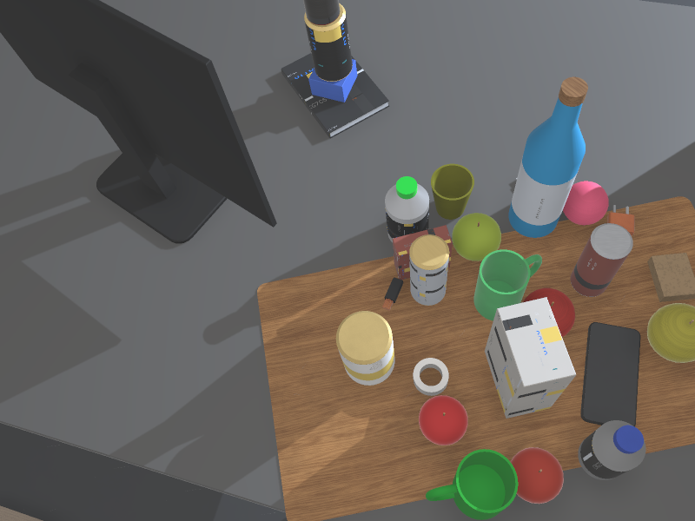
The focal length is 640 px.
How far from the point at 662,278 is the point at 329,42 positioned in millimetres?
615

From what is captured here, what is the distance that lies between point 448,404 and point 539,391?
0.125 metres

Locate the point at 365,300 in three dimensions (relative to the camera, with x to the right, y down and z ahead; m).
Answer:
(0.027, 0.060, 0.979)

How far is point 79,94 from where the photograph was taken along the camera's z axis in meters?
1.009

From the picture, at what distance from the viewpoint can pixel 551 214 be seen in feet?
3.063

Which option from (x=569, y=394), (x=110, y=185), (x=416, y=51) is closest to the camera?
(x=569, y=394)

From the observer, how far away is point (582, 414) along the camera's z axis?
0.866 m

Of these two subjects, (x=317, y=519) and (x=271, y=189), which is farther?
(x=271, y=189)

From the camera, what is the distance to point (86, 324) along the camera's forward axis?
1.010 metres

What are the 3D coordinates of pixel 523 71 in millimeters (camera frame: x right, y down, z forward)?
(313, -336, 1143)

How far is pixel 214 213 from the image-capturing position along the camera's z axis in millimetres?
1074

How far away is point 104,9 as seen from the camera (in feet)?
2.235

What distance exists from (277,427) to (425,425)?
0.212 metres

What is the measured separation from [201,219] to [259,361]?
268 mm

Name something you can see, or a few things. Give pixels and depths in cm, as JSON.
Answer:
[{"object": "mug", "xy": [480, 484], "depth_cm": 84.3}, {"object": "can", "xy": [366, 347], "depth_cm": 83.1}, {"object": "bottle", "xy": [407, 208], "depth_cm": 92.0}]

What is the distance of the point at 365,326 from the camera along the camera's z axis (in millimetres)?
843

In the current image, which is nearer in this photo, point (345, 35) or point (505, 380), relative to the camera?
point (505, 380)

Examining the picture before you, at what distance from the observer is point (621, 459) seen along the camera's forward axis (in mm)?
746
